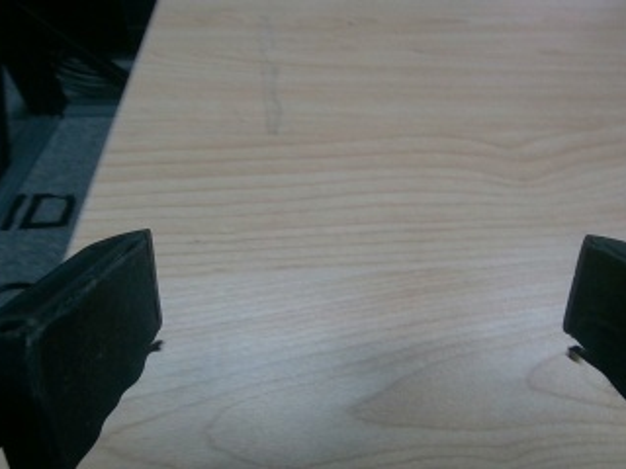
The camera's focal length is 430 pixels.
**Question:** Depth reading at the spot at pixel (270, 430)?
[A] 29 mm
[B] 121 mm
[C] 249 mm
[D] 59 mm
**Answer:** [B] 121 mm

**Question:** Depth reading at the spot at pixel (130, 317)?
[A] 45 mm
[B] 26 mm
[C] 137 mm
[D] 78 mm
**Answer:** [D] 78 mm

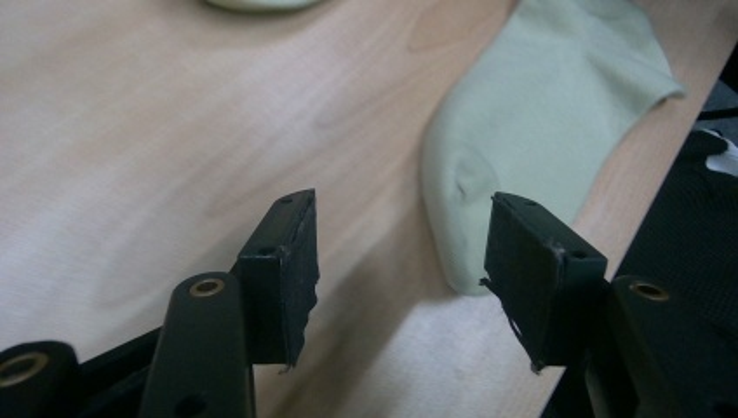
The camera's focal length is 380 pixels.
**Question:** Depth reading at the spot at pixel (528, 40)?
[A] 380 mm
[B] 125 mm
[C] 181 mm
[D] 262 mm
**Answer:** [C] 181 mm

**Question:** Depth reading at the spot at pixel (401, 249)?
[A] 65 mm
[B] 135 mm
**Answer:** [B] 135 mm

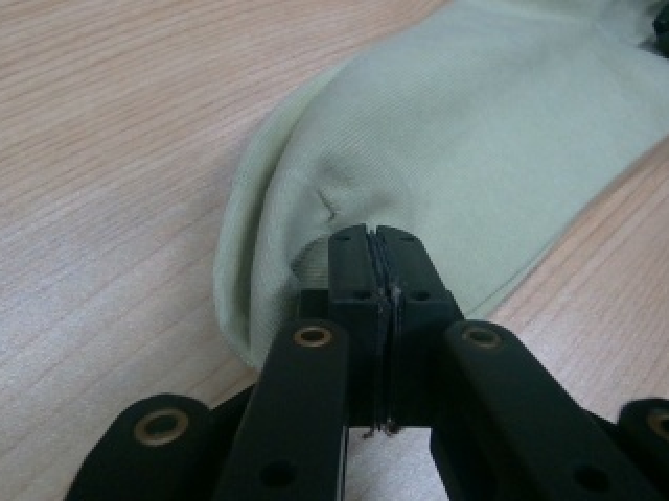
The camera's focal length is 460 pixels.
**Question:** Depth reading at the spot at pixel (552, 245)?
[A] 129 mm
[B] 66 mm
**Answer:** [A] 129 mm

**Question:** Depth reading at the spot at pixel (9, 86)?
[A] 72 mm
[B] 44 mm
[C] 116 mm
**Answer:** [C] 116 mm

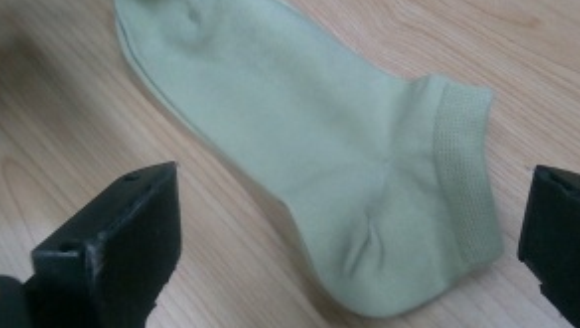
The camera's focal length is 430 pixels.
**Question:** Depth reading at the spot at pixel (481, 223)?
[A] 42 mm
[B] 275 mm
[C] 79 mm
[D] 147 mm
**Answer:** [D] 147 mm

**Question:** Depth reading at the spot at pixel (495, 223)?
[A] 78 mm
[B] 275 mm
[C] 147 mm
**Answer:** [C] 147 mm

